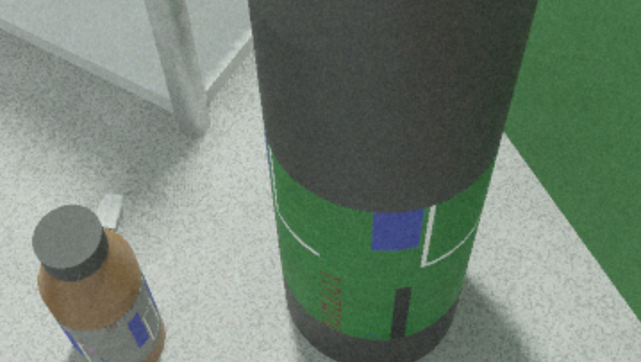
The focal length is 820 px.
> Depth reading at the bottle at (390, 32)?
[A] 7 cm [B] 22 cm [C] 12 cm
B
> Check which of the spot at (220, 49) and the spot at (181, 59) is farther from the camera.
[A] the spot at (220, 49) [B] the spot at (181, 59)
A
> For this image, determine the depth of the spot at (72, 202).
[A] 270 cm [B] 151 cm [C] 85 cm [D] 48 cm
D
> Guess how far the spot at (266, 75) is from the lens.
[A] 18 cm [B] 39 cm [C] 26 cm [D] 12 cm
C
